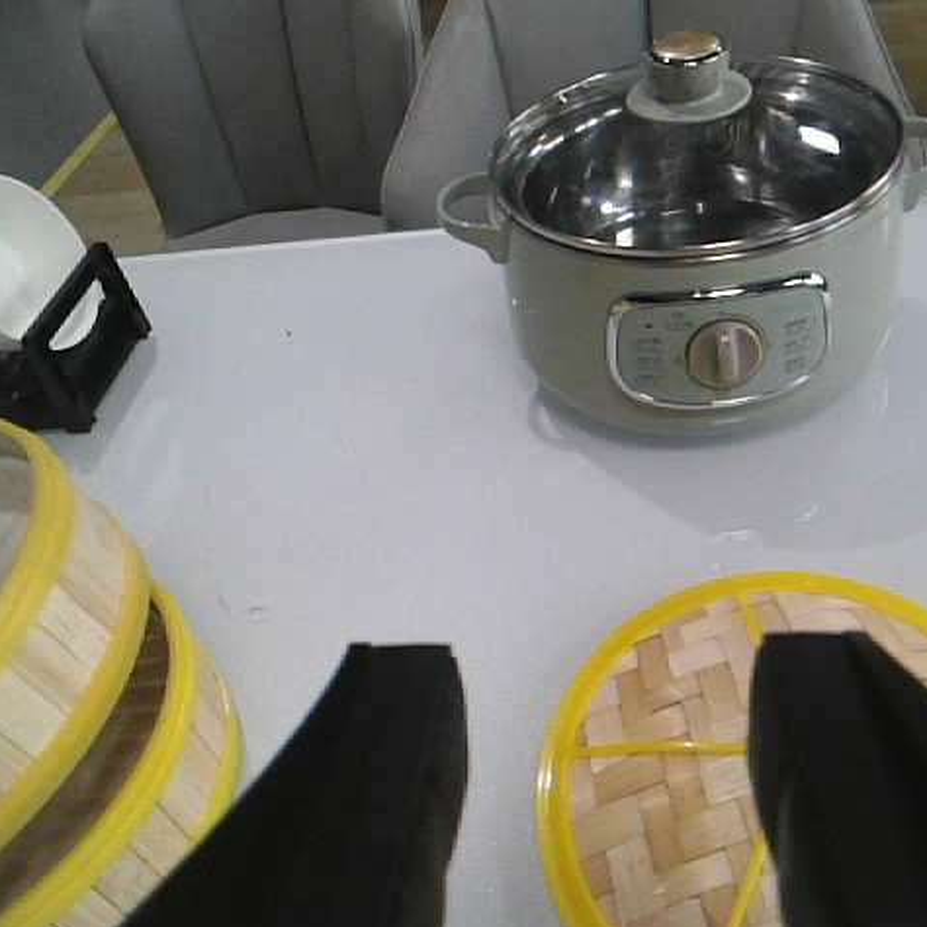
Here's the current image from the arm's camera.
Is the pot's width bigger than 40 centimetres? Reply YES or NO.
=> NO
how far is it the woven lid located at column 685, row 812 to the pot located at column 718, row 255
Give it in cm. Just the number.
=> 26.2
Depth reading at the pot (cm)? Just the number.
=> 48.2
